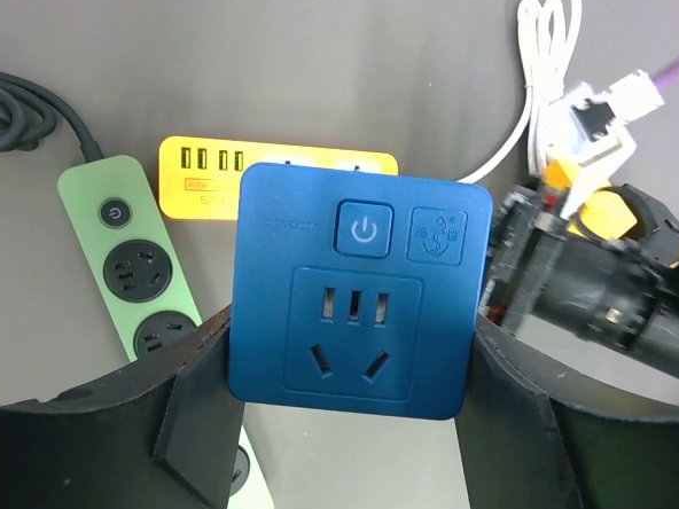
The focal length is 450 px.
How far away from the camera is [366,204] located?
0.103 m

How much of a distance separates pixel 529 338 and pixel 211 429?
1.225 ft

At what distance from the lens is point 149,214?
0.862 ft

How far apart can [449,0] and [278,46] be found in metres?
0.158

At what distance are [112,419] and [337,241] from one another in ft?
0.191

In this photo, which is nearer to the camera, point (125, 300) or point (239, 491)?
point (125, 300)

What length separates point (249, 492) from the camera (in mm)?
294

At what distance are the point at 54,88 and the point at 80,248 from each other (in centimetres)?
9.7

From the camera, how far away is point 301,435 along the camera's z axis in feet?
1.089

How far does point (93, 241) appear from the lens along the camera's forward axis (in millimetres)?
253

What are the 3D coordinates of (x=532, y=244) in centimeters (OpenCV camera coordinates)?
(10.7, -0.5, 24.7)

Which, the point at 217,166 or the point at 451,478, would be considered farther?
the point at 451,478

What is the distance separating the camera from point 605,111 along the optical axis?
0.224 metres

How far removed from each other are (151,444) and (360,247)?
0.057 meters

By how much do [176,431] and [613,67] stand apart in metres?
0.524

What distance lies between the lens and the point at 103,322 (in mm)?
281

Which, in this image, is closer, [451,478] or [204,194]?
[204,194]

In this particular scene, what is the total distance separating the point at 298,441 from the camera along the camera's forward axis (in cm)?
33.2

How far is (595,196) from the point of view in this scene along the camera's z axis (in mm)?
350

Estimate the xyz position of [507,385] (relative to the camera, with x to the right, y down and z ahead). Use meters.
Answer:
(0.032, 0.025, 0.085)

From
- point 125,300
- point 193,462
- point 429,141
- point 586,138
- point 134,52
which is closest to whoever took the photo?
point 193,462

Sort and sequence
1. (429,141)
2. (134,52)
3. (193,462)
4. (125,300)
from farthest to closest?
(429,141), (134,52), (125,300), (193,462)

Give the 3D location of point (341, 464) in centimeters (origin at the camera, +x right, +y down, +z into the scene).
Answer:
(0.1, 16.2, 34.5)
